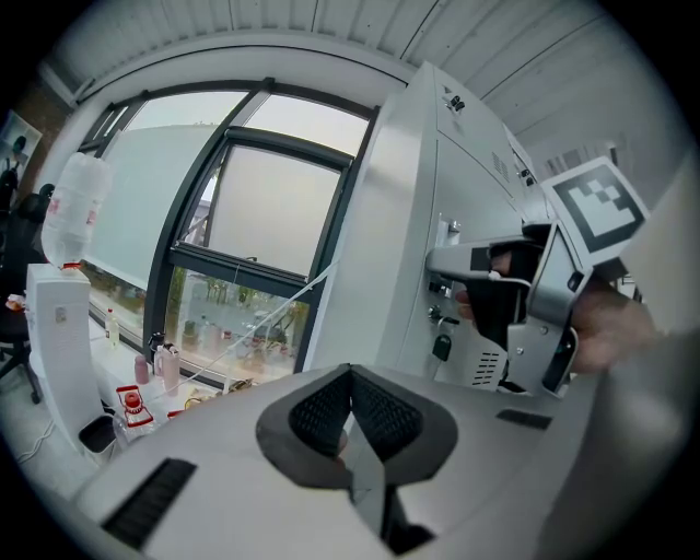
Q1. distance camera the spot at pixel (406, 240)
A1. 18.3 cm

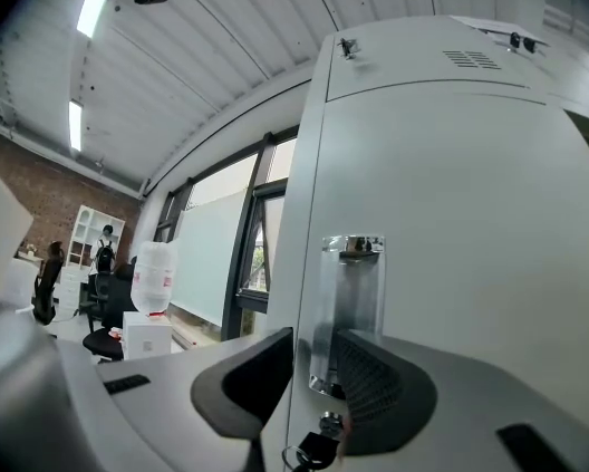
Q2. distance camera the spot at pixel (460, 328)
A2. 5.8 cm

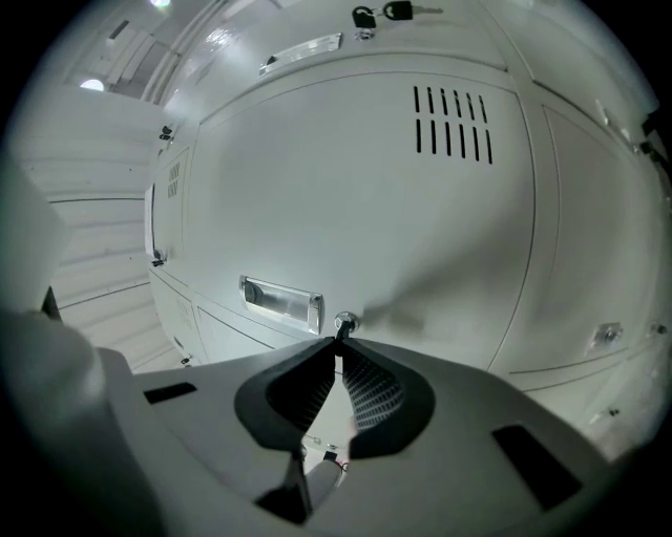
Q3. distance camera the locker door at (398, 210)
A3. 10.6 cm

